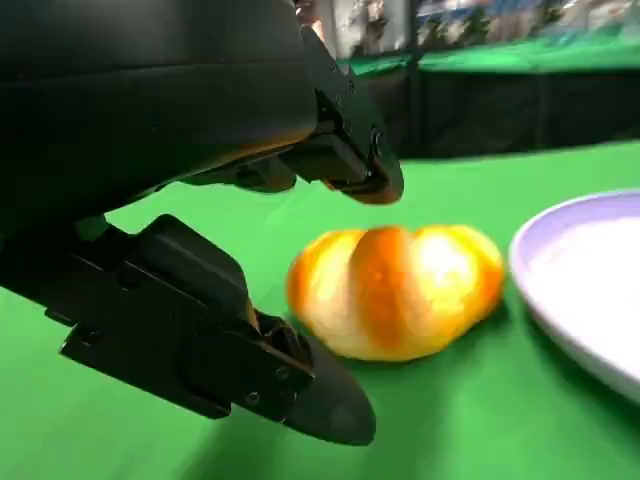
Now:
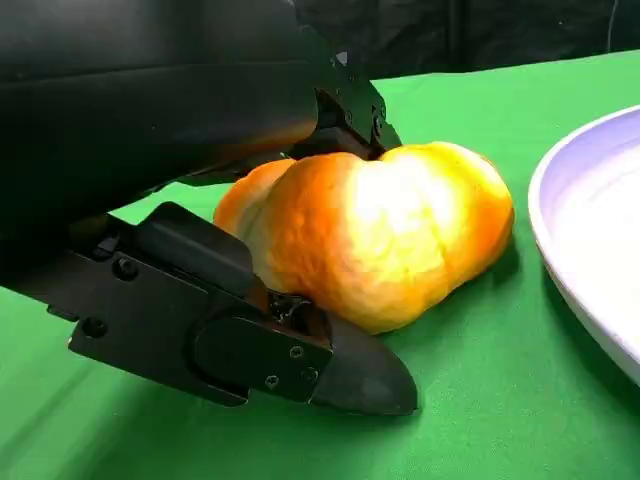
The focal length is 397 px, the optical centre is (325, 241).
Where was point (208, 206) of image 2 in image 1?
hidden
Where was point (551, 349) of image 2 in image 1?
[541, 370]
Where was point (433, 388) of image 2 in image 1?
[468, 400]
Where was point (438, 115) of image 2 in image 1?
[420, 198]
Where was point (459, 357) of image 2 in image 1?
[481, 379]
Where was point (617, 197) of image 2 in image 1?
[568, 267]
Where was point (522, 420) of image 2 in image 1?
[531, 415]
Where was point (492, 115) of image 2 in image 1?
[464, 200]
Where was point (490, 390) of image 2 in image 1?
[507, 399]
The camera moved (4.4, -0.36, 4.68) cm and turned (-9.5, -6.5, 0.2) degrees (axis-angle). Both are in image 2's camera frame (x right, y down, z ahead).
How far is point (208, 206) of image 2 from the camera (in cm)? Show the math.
Match in image 1: hidden, so can't triangulate
Depth ≈ 24.9 cm
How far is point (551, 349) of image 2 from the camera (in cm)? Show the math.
Match in image 1: (541, 370)
Lens distortion: small
Corrected for the turn = (541, 370) rotated by (9.5, 6.5, -0.2) degrees = (593, 306)
Disparity in y = 306 - 349 = -43 px
Pixels from centre = 306 - 241 = 65 px
Depth = (focal length × move down - pixels from centre × move ahead) / disparity = (397 × (-0.36) - 65 × 4.68) / (-43) = (-142.92 - 304.2) / (-43) = -447.12 / (-43) = 10.4 cm
